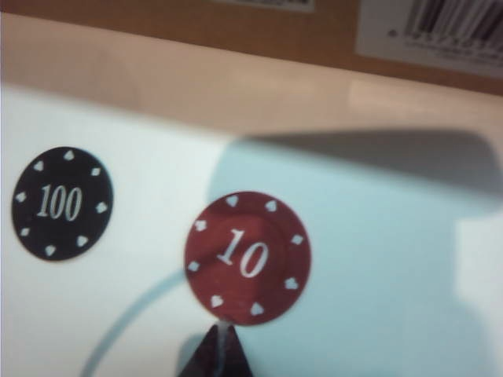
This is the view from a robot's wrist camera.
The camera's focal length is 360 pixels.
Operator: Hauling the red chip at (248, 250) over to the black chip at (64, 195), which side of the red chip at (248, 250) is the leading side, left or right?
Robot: left
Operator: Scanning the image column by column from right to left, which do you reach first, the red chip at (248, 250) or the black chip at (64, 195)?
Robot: the red chip
